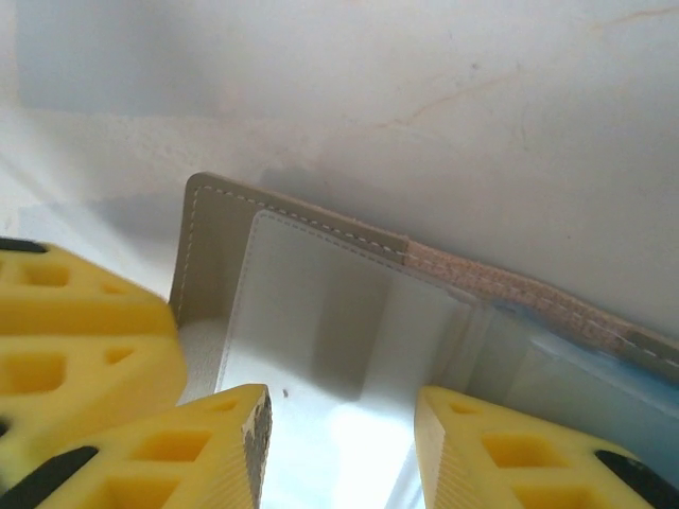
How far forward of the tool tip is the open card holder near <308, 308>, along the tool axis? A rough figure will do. 2 cm
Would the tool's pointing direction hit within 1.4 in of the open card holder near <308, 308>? yes
